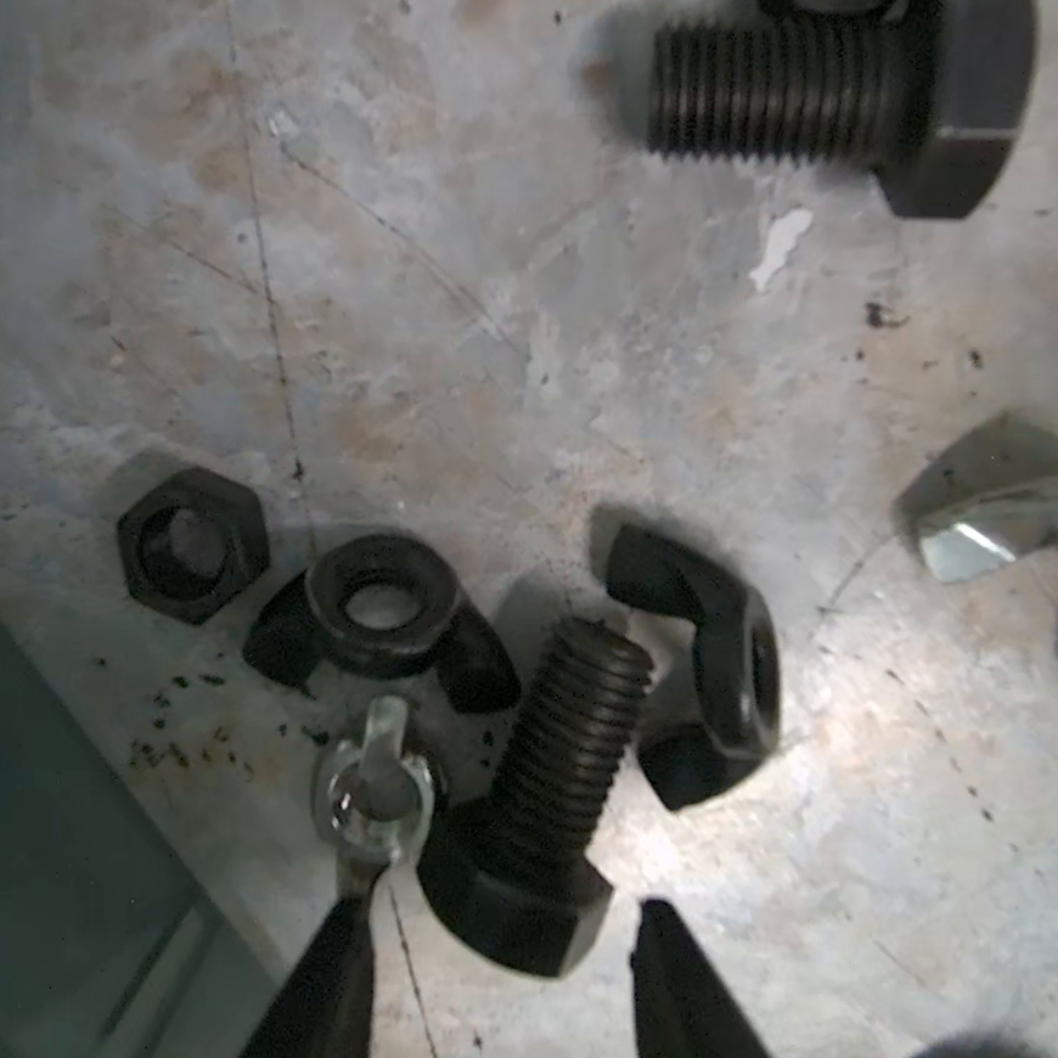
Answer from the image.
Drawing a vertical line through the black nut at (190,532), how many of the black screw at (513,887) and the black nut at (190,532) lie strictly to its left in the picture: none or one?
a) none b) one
a) none
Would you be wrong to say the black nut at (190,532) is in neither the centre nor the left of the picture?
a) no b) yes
b) yes
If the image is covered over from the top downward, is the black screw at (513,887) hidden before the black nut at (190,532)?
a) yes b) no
b) no
